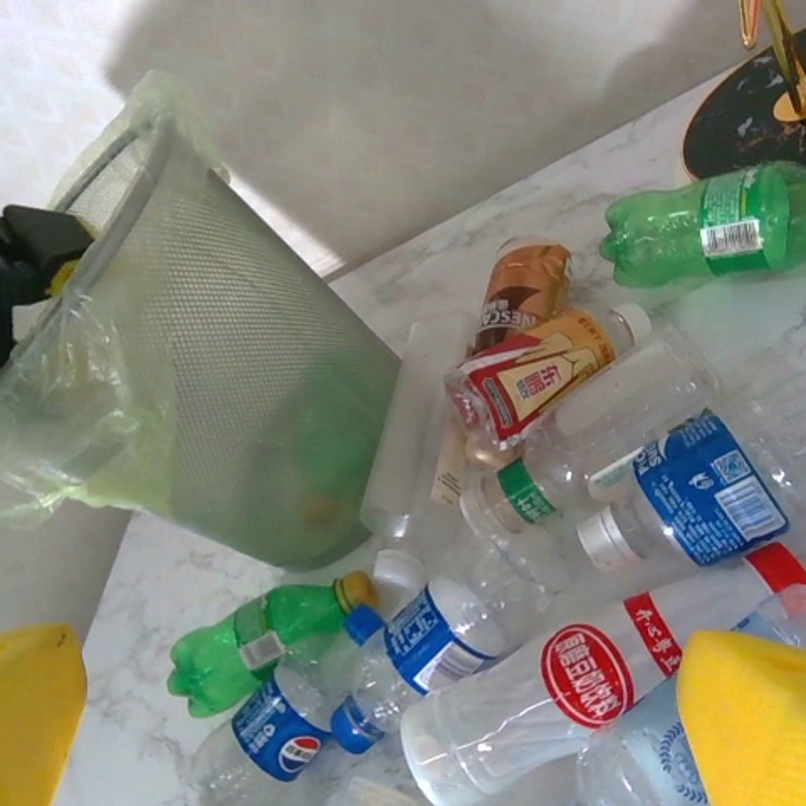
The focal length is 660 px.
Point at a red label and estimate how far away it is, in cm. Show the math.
Location: (585, 670)
Edge pixels: (552, 693), (622, 657)
Apparent size = sqrt((622 - 552)^2 + (693 - 657)^2) = 79 px
True size: about 3.6 cm
Depth = focal length * true size / apparent size = 660 * 3.6 / 79 = 30.1 cm
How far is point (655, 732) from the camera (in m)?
0.264
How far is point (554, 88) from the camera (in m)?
0.577
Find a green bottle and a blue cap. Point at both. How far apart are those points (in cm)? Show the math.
Green bottle: at (756, 219), depth: about 36.4 cm
Blue cap: at (356, 734), depth: about 39.0 cm
Offset in the image plane: about 37.3 cm
Depth offset = 39.0 - 36.4 = 2.6 cm
Distance = sqrt(offset in the image plane^2 + depth offset^2) = sqrt(37.3^2 + 2.6^2) = 37.4 cm
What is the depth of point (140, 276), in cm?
34.9
